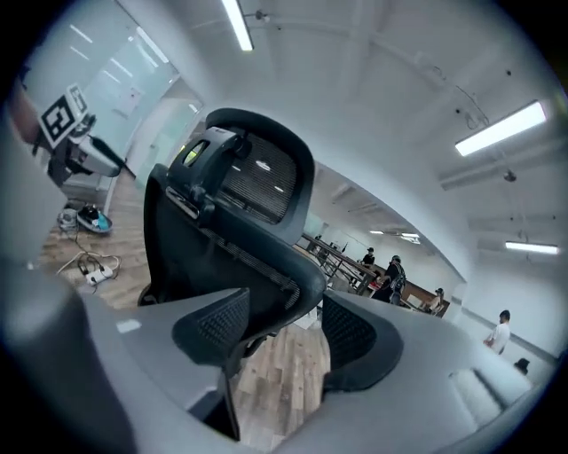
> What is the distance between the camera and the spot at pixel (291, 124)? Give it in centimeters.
Approximately 214 centimeters.
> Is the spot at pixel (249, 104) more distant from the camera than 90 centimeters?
Yes.
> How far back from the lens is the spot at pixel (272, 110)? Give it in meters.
Approximately 2.16 meters.
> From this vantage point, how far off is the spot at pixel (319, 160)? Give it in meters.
Approximately 2.11 meters.
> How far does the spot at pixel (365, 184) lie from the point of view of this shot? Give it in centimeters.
Approximately 204 centimeters.
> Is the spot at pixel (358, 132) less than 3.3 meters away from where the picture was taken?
Yes.
